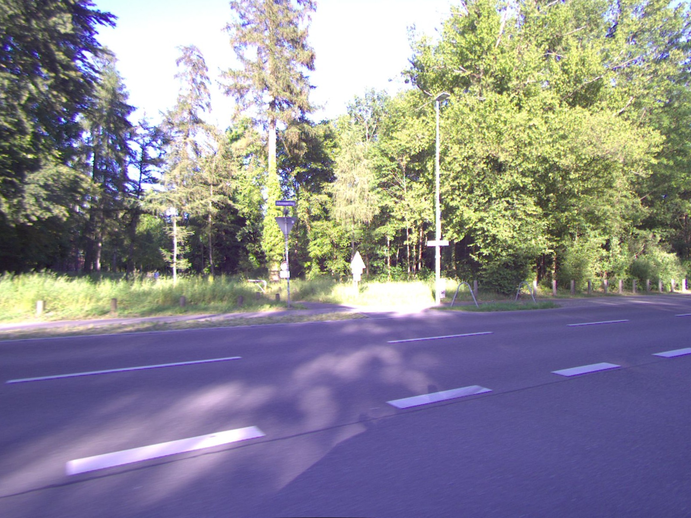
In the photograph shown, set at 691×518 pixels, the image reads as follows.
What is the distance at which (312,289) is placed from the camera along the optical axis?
23378 millimetres

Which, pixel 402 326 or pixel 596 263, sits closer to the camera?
pixel 402 326

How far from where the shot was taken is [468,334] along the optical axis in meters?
9.17

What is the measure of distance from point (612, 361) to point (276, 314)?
7950 mm

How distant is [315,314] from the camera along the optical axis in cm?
1186

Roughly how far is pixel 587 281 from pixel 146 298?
23736mm

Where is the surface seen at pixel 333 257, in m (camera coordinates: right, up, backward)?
(-1.24, 0.11, -43.40)

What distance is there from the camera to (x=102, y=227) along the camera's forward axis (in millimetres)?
42372

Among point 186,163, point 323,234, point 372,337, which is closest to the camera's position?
point 372,337

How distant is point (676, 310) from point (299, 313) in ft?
44.1

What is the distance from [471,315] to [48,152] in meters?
17.3

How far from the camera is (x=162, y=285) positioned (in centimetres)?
1410

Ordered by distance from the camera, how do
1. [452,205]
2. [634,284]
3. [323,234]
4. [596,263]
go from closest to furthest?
[452,205]
[596,263]
[634,284]
[323,234]

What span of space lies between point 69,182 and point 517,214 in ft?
62.6

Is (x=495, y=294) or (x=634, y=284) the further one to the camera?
(x=634, y=284)

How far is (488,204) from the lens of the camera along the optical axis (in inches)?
809

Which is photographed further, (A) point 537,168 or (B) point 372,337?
(A) point 537,168

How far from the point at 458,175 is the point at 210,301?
41.0ft

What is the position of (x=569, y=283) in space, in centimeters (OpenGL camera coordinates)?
(1263, -135, -2460)

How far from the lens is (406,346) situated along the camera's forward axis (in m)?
7.75

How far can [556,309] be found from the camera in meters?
15.1

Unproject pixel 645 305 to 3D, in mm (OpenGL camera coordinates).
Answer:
(11727, -1760, -17191)

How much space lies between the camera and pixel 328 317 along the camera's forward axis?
11384 mm
